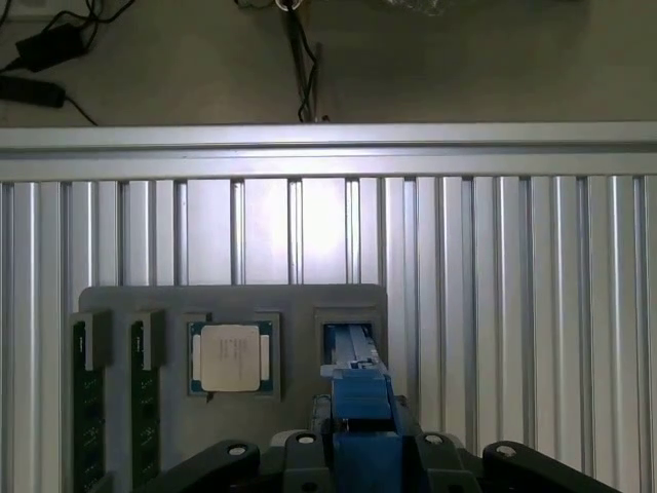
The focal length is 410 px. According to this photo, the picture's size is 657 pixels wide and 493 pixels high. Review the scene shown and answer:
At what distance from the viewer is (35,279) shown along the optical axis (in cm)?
27.5

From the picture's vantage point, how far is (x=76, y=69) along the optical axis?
3.673ft

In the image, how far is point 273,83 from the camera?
1126 mm

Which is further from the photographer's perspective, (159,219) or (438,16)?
(438,16)

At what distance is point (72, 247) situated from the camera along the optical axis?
0.276 m

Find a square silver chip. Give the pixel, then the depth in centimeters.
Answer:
(231,357), 25.3 centimeters

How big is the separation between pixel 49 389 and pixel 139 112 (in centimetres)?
103.4

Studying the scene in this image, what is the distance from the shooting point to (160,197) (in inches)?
10.89

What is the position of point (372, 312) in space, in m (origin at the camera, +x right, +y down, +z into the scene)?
(0.028, 0.038, 0.253)

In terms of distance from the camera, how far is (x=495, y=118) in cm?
111.8

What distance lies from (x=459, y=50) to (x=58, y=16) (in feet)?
3.663

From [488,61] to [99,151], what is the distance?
114.3cm

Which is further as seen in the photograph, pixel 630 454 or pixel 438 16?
pixel 438 16

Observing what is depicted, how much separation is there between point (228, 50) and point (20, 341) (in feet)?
3.480

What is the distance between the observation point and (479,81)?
1.122m

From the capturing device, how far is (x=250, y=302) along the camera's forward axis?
267 mm

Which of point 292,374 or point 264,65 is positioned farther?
point 264,65

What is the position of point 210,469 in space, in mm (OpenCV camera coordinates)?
(-25, 46, 85)
